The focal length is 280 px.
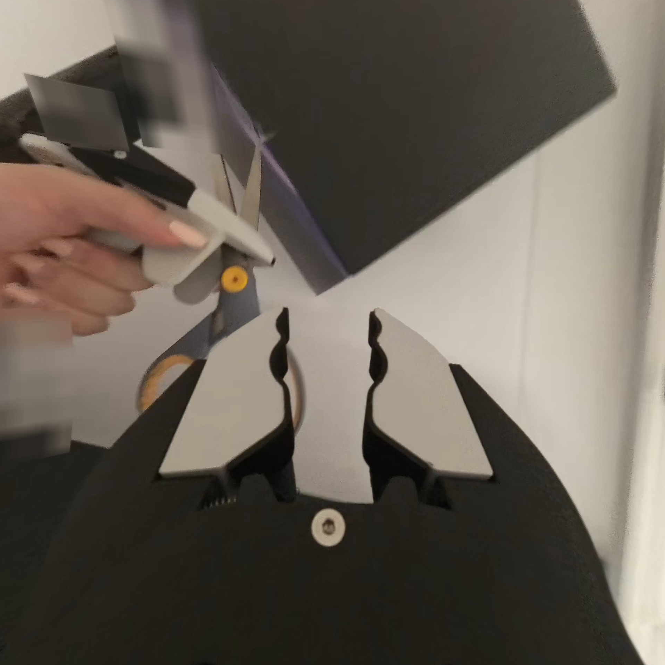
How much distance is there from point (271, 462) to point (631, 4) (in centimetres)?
63.9

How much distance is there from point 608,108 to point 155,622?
59.3cm

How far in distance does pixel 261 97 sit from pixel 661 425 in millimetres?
449

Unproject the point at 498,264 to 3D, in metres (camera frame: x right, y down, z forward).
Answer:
(0.272, -0.111, 0.460)

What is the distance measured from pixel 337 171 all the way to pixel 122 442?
0.193 m

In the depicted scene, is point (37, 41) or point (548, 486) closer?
point (548, 486)

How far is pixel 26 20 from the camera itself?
0.325m

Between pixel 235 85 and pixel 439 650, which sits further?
pixel 235 85

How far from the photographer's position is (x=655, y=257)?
0.271 meters

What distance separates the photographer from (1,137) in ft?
0.512

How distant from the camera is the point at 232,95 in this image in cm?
18.2

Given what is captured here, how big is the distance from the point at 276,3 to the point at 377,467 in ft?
0.891

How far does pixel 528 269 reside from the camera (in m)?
0.470

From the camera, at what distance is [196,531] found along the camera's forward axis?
4.8 cm

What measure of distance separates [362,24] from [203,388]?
255 millimetres

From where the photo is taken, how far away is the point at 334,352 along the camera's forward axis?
417 mm

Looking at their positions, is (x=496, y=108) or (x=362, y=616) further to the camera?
(x=496, y=108)

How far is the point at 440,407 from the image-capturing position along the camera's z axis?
0.078 meters

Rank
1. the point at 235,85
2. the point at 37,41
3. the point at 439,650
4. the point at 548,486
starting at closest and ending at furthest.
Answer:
the point at 439,650 → the point at 548,486 → the point at 235,85 → the point at 37,41

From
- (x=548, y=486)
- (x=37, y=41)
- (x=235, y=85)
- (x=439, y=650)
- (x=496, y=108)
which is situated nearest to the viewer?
(x=439, y=650)

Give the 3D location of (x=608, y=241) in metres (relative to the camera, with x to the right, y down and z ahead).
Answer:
(0.355, -0.117, 0.360)

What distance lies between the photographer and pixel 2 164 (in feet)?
0.438

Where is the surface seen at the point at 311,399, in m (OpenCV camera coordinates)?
(-0.031, 0.099, 0.414)
